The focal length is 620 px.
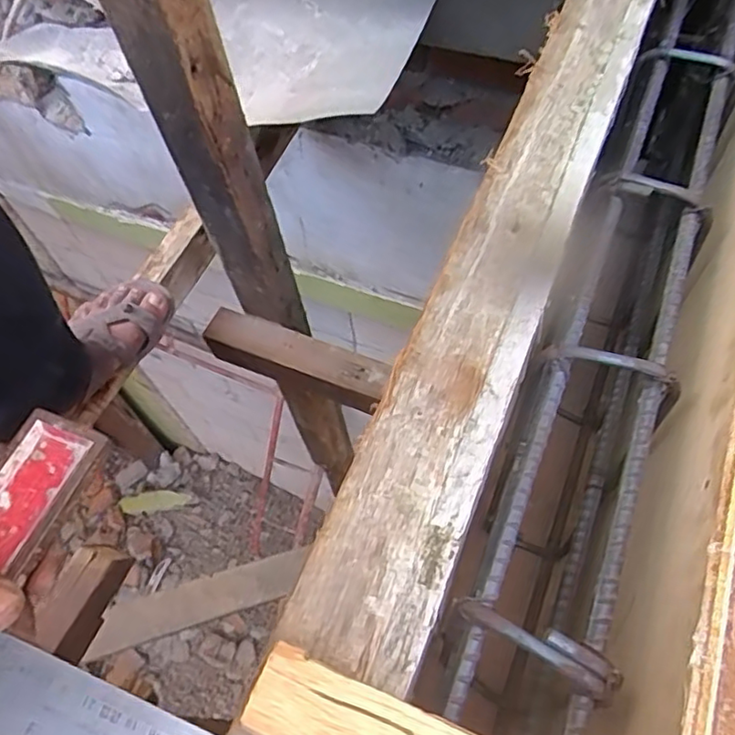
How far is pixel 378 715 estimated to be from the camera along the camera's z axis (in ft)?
0.719

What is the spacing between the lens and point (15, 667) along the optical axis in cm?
24.3

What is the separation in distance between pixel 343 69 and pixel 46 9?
70.1 centimetres

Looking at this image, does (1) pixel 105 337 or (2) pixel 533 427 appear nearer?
(2) pixel 533 427

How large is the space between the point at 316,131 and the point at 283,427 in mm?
1490

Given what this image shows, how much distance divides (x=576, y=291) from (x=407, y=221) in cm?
69.3

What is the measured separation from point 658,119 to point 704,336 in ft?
1.752

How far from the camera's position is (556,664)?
28.0 cm

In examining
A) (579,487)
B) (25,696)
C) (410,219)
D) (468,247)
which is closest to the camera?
(25,696)

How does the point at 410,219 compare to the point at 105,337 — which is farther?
the point at 410,219

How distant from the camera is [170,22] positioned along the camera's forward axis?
17.73 inches

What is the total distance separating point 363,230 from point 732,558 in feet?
3.039

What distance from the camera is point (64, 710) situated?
0.236 meters

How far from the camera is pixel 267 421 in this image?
7.819ft

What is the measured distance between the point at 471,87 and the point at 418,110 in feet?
0.280

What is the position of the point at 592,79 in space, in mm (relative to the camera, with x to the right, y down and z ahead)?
(146, -187, 402)

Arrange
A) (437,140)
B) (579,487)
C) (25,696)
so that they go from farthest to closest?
1. (437,140)
2. (579,487)
3. (25,696)

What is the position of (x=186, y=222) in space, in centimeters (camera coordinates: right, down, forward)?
(-23.4, -18.8, 79.5)

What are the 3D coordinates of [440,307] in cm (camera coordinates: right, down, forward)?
(3.8, -3.1, 32.1)

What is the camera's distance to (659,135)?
795 millimetres

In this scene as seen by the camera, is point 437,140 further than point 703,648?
Yes

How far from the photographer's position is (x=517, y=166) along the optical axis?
0.372 meters

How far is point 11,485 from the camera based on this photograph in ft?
0.911
